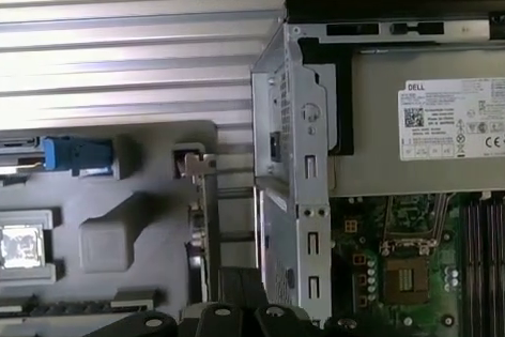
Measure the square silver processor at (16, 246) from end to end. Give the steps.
Physical size: about 3.6 cm
Opposite edges: (1, 246), (44, 246)
Apparent size = 44 - 1 = 43 px
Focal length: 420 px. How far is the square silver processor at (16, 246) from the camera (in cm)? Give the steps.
Depth = focal length * physical size / apparent size = 420 * 3.6 / 43 = 35.2 cm
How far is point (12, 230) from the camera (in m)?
0.359
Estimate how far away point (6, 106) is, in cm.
37.6
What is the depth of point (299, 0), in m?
0.207
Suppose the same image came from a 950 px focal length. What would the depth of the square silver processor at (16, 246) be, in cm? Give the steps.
Depth = focal length * physical size / apparent size = 950 * 3.6 / 43 = 79.5 cm
